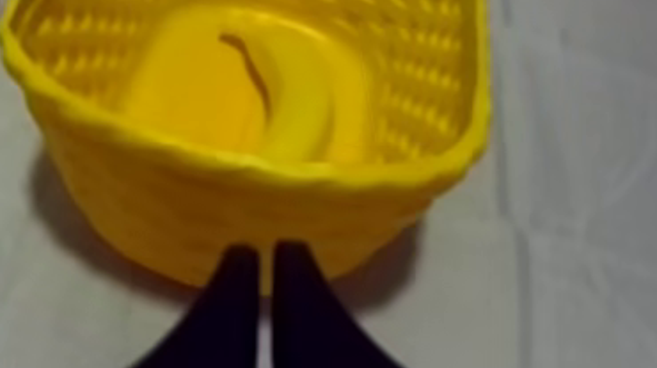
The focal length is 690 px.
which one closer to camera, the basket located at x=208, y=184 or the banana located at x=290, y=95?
The basket.
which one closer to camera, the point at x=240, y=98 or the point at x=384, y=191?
The point at x=384, y=191.
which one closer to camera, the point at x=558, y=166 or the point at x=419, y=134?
The point at x=419, y=134.
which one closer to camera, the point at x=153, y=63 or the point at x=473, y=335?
The point at x=473, y=335.
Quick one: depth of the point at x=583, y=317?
33.3 cm.
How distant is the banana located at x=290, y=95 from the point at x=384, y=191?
17.2 cm.
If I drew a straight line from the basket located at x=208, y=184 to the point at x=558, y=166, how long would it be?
25.7 cm.
